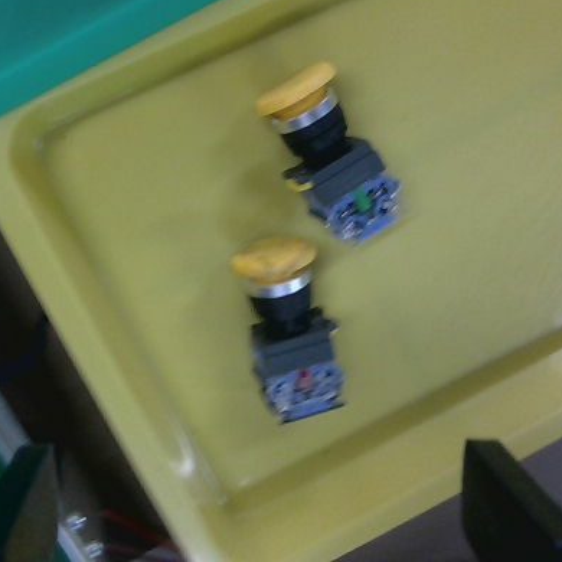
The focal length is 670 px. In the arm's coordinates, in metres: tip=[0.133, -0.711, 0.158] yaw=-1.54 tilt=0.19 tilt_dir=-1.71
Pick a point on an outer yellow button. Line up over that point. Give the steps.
Outer yellow button: at (300, 92)
Where the gripper would land: (171, 300)
Error right in the picture ≈ 0.051 m
Error up in the picture ≈ 0.094 m
Picture right, in the arm's axes = (cos(yaw), sin(yaw)) = (cos(-1.54), sin(-1.54)) = (0.031, -1.000)
Picture up, in the arm's axes = (-sin(yaw), cos(yaw)) = (1.000, 0.031)
Move = error right × picture right + error up × picture up = 0.051 × (0.031, -1.000) + 0.094 × (1.000, 0.031) = (0.096, -0.048) m
Target = tip + move = (0.133, -0.711) + (0.096, -0.048) = (0.229, -0.759) m
Distance to move = √(0.096² + (-0.048)²) = 0.107 m
Lined up before the move (within 0.02 m)? 0.107 ≥ 0.02, so no
